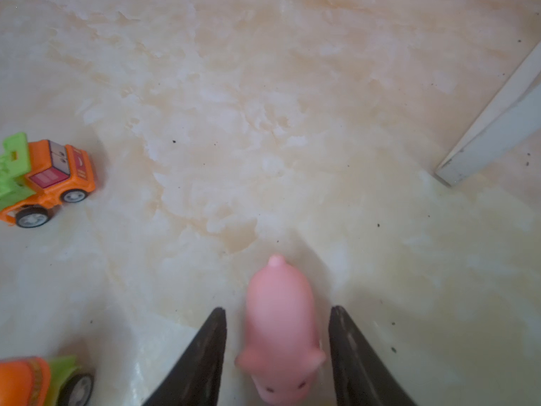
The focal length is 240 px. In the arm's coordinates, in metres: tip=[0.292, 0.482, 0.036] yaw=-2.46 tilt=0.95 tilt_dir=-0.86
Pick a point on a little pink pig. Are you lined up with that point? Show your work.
Little pink pig: at (279, 348)
Going straight down, the gripper lands at: (274, 318)
Gap right in the picture ≈ 0.002 m
Gap up in the picture ≈ -0.008 m
Picture right, in the arm's axes = (cos(yaw), sin(yaw)) = (cos(-2.46), sin(-2.46)) = (-0.777, -0.630)
Picture up, in the arm's axes = (-sin(yaw), cos(yaw)) = (0.630, -0.777)
Move = gap right × picture right + gap up × picture up = 0.002 × (-0.777, -0.630) + (-0.008) × (0.630, -0.777) = (-0.007, 0.005) m
New position = tip + move = (0.292, 0.482) + (-0.007, 0.005) = (0.285, 0.487) m
Length of the move = √((-0.007)² + 0.005²) = 0.009 m
Lined up (within 0.02 m)? 0.009 < 0.02, so yes
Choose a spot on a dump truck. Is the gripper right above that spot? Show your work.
Dump truck: at (22, 180)
Going straight down, the gripper lands at: (274, 318)
Gap right in the picture ≈ -0.120 m
Gap up in the picture ≈ 0.056 m
Picture right, in the arm's axes = (cos(yaw), sin(yaw)) = (cos(-2.46), sin(-2.46)) = (-0.777, -0.630)
Picture up, in the arm's axes = (-sin(yaw), cos(yaw)) = (0.630, -0.777)
Move = gap right × picture right + gap up × picture up = -0.120 × (-0.777, -0.630) + 0.056 × (0.630, -0.777) = (0.129, 0.032) m
New position = tip + move = (0.292, 0.482) + (0.129, 0.032) = (0.421, 0.514) m
Length of the move = √(0.129² + 0.032²) = 0.133 m
Lined up (within 0.02 m)? 0.133 ≥ 0.02, so no
